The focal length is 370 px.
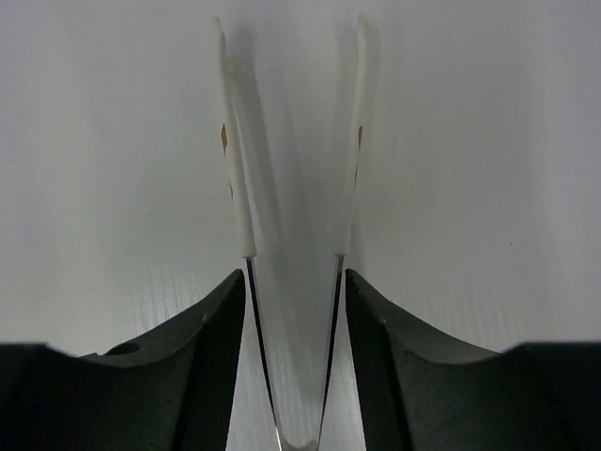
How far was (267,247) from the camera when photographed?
0.167m

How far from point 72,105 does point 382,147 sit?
0.144m

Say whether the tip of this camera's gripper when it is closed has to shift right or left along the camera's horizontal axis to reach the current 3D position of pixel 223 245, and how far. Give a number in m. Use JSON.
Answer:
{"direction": "left", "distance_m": 0.032}

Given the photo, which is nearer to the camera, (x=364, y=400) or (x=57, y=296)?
(x=364, y=400)

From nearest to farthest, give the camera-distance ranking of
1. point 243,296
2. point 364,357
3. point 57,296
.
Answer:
point 364,357 < point 243,296 < point 57,296

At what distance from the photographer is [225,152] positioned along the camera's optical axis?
0.549ft

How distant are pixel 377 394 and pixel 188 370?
4.8 cm

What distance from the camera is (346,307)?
0.143m

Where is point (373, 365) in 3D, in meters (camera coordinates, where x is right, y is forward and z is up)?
(0.019, 0.095, -0.036)

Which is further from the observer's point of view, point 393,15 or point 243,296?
point 393,15

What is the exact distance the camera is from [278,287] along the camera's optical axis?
16.6 centimetres

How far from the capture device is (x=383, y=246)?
16.8cm

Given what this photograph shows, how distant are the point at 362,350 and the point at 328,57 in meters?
0.129

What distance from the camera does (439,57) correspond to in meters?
0.169

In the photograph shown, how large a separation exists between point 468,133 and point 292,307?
0.373 ft

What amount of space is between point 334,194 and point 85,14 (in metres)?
0.142

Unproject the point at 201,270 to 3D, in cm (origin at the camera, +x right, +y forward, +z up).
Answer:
(-4.4, 16.7, -2.0)

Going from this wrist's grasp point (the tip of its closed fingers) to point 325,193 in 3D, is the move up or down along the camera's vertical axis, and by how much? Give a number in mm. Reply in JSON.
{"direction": "up", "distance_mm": 36}

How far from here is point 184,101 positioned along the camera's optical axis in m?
0.168

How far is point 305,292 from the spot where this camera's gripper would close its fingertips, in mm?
20

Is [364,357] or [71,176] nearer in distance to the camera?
[364,357]

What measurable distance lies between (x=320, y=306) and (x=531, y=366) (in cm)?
13.2

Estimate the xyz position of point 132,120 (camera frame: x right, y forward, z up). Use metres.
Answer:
(-0.076, 0.168, 0.049)

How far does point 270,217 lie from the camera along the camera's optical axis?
16.7 centimetres

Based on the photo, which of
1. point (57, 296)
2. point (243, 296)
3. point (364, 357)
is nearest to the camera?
point (364, 357)

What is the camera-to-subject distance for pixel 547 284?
168 millimetres

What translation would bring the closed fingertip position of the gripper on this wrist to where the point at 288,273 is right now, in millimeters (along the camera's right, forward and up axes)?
(-3, 17, -1)
